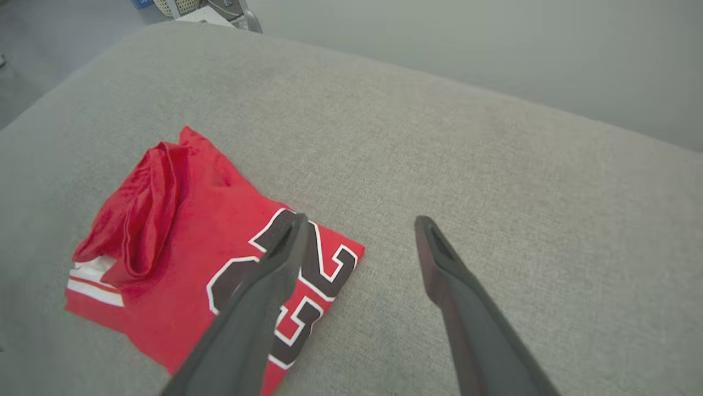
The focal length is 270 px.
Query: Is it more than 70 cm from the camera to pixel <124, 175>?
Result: No.
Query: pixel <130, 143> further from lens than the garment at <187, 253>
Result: Yes.
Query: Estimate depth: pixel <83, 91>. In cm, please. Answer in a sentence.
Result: Pixel <83, 91> appears at a camera distance of 37.4 cm.
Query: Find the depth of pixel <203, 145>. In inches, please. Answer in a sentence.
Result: Looking through the camera, pixel <203, 145> is about 9.4 in away.
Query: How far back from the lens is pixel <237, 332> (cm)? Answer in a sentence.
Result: From where the picture was taken, pixel <237, 332> is about 6.2 cm away.
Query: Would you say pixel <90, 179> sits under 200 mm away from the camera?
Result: No.
